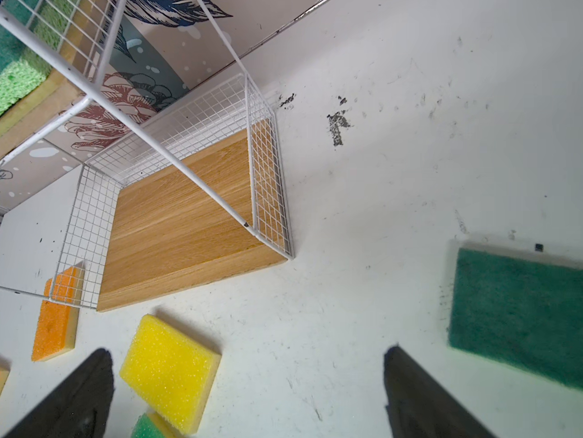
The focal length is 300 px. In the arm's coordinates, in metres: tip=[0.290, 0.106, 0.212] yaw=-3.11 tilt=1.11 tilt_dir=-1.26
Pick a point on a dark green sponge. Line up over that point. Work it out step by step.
Dark green sponge: at (566, 325)
Going straight down, the gripper lands at: (371, 381)
Gap right in the picture ~ 0.127 m
Gap up in the picture ~ 0.024 m
Picture right, in the arm's axes = (cos(yaw), sin(yaw)) = (cos(-3.11), sin(-3.11)) = (-1.000, -0.032)
Picture up, in the arm's axes = (-sin(yaw), cos(yaw)) = (0.032, -1.000)
Move = gap right * picture right + gap up * picture up = 0.127 * (-1.000, -0.032) + 0.024 * (0.032, -1.000) = (-0.126, -0.028) m
New position = tip + move = (0.290, 0.106) + (-0.126, -0.028) = (0.164, 0.078) m
Length of the move = sqrt((-0.126)**2 + (-0.028)**2) = 0.129 m
Lined up before the move (within 0.02 m)? 0.129 >= 0.02, so no
